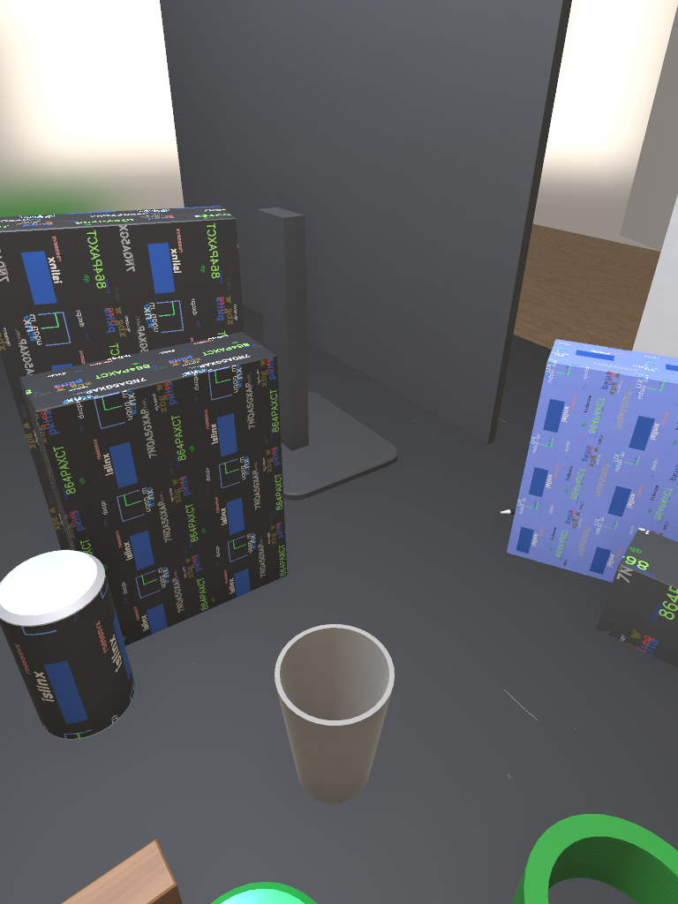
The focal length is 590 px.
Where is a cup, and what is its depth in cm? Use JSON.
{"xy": [334, 690], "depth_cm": 39.7}
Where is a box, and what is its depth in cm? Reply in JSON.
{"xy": [169, 473], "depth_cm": 42.9}
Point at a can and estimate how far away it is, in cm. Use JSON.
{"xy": [67, 642], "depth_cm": 36.2}
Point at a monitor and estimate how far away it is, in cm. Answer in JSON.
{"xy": [371, 193], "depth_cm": 50.1}
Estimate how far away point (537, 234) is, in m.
4.950
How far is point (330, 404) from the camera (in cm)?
82.7
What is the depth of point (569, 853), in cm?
32.2
